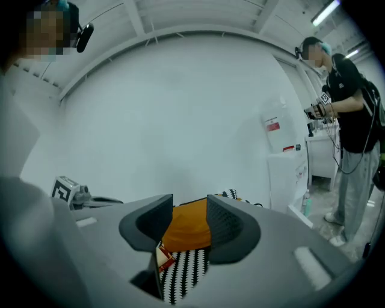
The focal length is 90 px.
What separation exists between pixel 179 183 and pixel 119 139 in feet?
2.50

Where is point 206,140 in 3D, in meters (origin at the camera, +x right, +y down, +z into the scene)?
(0.138, -0.108, 0.813)

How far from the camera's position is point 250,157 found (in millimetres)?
811

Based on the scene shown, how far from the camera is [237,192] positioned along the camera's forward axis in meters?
0.80

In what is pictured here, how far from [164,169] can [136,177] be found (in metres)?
0.30

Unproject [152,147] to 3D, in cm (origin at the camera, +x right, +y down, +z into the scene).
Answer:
(-35.9, -4.3, 79.8)

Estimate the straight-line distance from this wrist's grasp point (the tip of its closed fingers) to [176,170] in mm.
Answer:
715

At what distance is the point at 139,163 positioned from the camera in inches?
31.13

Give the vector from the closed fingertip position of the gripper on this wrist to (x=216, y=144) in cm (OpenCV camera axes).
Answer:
(23.5, -12.3, 70.8)

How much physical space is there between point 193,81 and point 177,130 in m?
0.57

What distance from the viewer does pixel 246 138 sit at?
0.82 m

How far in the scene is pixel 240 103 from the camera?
0.82m

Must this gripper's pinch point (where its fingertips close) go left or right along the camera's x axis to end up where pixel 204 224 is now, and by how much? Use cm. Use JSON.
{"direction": "right", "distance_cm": 10.5}

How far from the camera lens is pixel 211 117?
817mm

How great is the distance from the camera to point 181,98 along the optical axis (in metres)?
0.81

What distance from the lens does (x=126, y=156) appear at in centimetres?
78.7

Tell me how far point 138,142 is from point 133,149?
0.09m

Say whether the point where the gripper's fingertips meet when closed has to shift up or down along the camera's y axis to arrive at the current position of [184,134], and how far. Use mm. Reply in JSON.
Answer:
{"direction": "up", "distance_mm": 215}

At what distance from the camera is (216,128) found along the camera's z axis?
2.679ft

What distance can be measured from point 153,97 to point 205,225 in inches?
48.56

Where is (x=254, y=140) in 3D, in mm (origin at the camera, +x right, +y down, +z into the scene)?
(640, -121, 815)

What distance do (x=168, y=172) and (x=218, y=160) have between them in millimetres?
467
